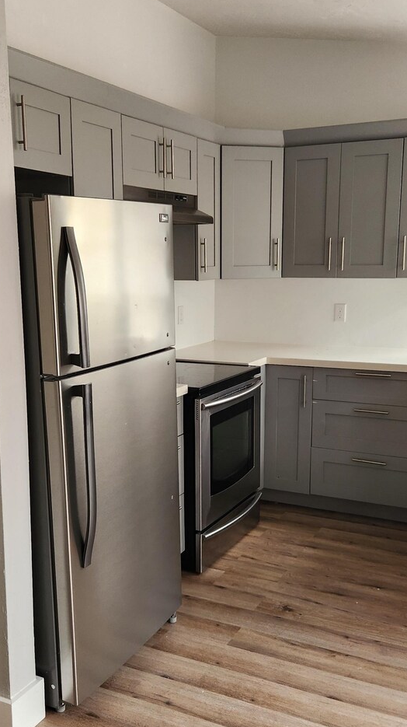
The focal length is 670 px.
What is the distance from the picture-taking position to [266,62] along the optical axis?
4.31 meters

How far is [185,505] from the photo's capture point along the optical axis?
3.16 meters

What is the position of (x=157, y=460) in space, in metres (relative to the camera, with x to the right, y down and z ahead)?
(-0.18, 0.37, 2.58)

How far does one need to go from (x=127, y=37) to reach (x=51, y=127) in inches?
50.4

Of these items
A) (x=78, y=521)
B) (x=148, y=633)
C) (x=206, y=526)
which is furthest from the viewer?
(x=206, y=526)

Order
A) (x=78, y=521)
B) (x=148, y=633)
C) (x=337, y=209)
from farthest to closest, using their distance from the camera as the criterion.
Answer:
1. (x=337, y=209)
2. (x=148, y=633)
3. (x=78, y=521)

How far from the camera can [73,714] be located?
2226 millimetres

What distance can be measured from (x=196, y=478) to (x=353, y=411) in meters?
1.14

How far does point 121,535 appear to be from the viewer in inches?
93.4

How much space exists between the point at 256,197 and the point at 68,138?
5.61ft

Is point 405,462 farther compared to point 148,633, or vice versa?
point 405,462

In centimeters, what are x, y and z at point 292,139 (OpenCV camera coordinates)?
(53, -133, 401)

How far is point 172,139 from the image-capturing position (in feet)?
11.1

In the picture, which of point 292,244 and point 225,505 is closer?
point 225,505

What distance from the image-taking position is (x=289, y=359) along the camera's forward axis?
12.7 ft

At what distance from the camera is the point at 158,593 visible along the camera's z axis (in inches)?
104

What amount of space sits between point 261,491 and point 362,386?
0.85 meters

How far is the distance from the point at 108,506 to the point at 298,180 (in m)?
2.54

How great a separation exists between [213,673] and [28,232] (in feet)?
5.54

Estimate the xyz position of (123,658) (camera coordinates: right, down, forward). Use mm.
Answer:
(-291, 1074, 2436)

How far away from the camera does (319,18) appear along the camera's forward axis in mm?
3685

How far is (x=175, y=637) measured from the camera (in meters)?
2.69

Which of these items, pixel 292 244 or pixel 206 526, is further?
pixel 292 244
